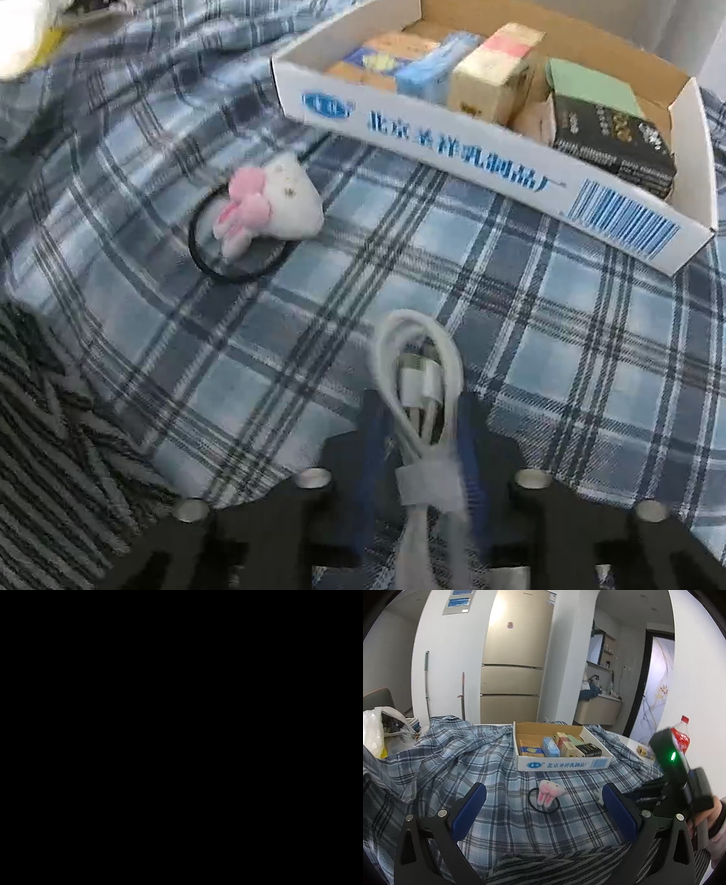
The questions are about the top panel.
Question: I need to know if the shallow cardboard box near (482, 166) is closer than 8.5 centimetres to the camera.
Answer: no

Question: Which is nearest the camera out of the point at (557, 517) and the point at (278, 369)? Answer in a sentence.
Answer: Between the point at (557, 517) and the point at (278, 369), the one closer to the camera is the point at (557, 517).

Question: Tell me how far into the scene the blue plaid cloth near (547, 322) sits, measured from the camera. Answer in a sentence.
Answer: The distance from the camera to the blue plaid cloth near (547, 322) is 15.2 centimetres.

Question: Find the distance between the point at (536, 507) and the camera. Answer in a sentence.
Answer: From where the picture was taken, the point at (536, 507) is about 6.5 centimetres away.

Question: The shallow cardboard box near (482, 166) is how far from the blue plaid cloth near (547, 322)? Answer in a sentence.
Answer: The 3D distance between the blue plaid cloth near (547, 322) and the shallow cardboard box near (482, 166) comes to 7.9 centimetres.

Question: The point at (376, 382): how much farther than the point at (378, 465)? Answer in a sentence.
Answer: Taking the point at (378, 465) as the reference, the point at (376, 382) is farther away by 4.6 centimetres.

